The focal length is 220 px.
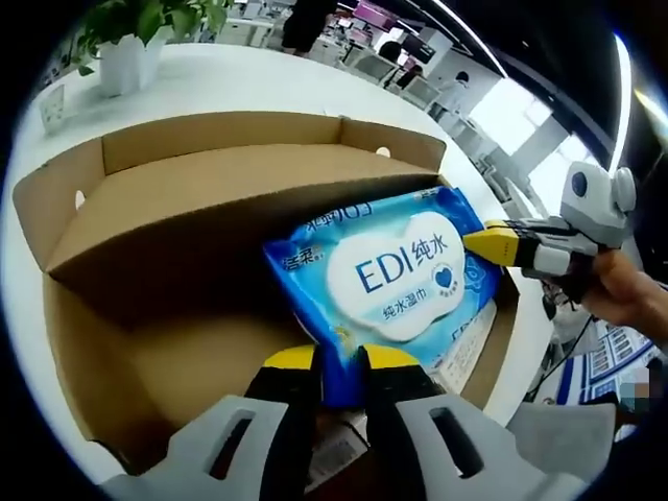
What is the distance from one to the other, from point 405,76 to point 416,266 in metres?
3.364

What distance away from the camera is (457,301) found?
0.457ft

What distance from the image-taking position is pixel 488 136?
3.759 metres

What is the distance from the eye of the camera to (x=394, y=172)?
15.0 cm

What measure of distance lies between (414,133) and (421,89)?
10.077 ft

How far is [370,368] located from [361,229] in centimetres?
8.0

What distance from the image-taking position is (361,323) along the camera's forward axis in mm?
111

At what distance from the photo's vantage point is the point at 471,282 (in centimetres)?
14.9

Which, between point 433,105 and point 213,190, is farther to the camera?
point 433,105

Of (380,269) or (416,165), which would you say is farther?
(416,165)

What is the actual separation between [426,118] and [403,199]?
0.972m

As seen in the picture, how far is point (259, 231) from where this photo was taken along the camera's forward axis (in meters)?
0.107

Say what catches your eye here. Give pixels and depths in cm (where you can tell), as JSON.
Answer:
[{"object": "open cardboard shoe box", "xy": [198, 198], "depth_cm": 7.4}, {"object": "white table", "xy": [198, 78]}]

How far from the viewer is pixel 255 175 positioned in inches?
4.15

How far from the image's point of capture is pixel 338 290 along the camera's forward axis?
113mm

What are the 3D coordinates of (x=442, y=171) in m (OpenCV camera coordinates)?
(0.244, -0.188, 0.479)

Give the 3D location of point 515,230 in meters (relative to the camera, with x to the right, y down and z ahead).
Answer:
(0.142, -0.015, 0.140)

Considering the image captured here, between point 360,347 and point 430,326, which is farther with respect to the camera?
point 430,326
